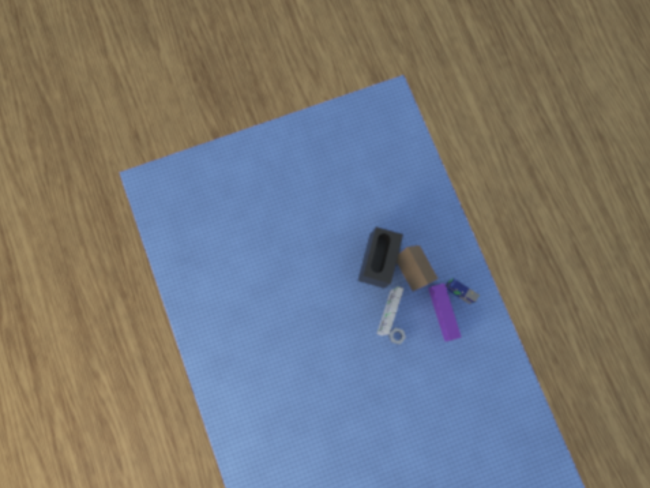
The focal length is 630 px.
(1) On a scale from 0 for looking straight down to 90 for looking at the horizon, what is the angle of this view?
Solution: 13°
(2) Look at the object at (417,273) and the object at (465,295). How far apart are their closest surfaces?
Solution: 0.6 in
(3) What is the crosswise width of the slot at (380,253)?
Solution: 0.9 in
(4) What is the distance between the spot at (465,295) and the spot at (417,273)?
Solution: 4.3 in
